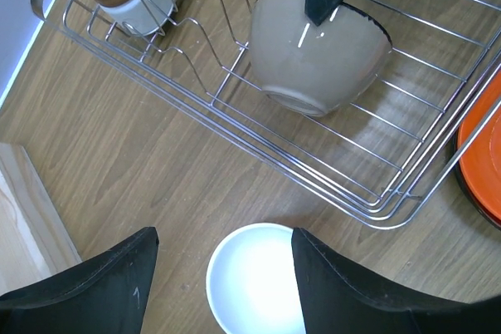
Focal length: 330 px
**Is the separation between the orange plate at column 481, row 159 and the tool tip below 40 centimetres?
a. No
b. Yes**
b

**Is the separation between the white bowl at column 250, row 279 and the tool tip below 30 centimetres?
a. Yes
b. No**
a

**Is the separation between the rack at column 372, row 157 and the tool tip below 50 centimetres?
a. No
b. Yes**
b

